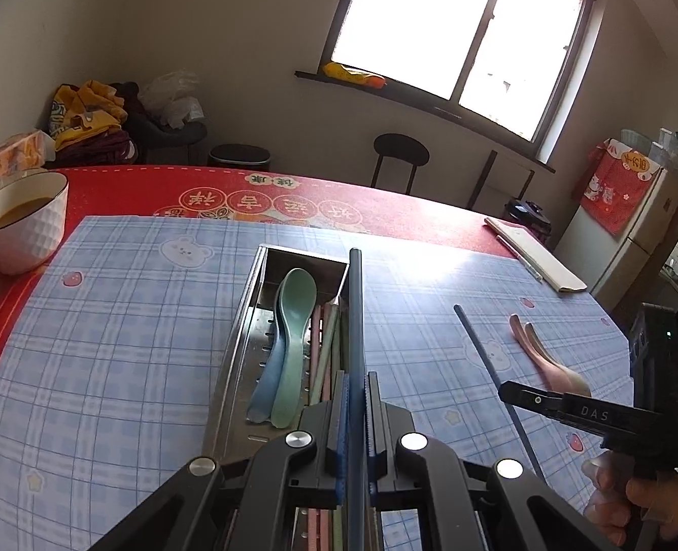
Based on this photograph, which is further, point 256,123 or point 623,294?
point 623,294

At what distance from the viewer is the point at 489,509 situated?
0.049 m

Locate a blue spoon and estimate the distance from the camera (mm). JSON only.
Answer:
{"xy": [268, 368], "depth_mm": 210}

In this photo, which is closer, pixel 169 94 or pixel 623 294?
pixel 169 94

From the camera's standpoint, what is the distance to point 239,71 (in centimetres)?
96.3

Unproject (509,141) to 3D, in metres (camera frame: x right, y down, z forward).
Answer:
(0.938, -0.769, 1.450)

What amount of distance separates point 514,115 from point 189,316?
191.2cm

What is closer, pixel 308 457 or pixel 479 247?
pixel 308 457

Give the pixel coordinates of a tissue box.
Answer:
(2,160)

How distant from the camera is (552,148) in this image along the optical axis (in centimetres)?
144.6

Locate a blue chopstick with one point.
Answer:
[354, 317]

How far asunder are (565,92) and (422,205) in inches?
65.83

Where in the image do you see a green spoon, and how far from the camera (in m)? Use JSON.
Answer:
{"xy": [296, 327], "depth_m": 0.252}

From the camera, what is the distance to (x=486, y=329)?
0.349 meters

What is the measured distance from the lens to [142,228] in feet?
1.101

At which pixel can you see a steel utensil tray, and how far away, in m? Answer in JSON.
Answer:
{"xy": [243, 317], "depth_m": 0.216}

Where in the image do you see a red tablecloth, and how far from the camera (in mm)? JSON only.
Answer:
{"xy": [154, 190], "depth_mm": 419}

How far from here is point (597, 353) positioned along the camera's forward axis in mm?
375

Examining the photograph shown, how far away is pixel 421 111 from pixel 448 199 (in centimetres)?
50.3

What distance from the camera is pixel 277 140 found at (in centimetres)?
117.4

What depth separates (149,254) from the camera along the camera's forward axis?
302mm

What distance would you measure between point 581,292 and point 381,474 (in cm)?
72.9

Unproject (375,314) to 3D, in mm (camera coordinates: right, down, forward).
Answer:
(37, 40, 320)
